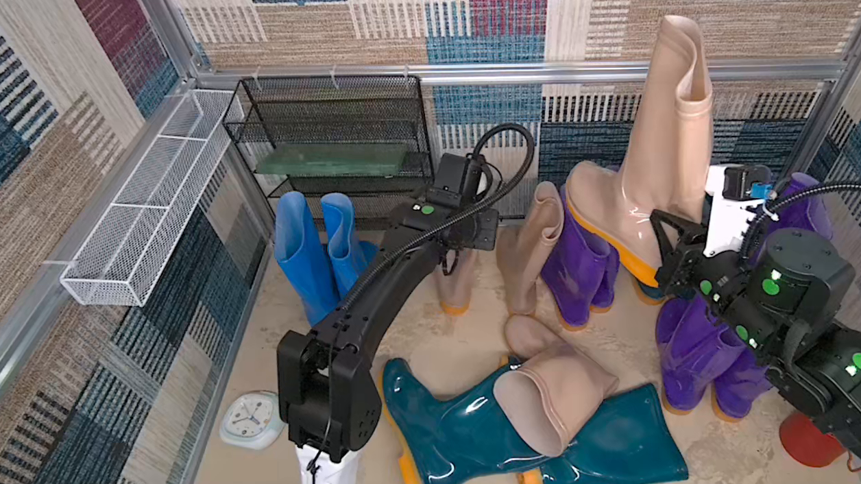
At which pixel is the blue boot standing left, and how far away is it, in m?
(298, 248), 0.826 m
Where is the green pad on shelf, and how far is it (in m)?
(282, 159), 0.997 m
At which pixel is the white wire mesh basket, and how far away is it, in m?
(120, 258), 0.719 m
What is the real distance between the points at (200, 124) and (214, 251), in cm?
24.9
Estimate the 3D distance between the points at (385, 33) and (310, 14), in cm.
12.5
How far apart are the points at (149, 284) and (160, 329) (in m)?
0.212
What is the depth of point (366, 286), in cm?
57.0
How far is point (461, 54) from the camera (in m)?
0.953
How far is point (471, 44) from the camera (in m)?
0.933
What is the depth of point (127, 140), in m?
0.800
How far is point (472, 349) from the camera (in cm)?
102.2
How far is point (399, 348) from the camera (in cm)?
102.5
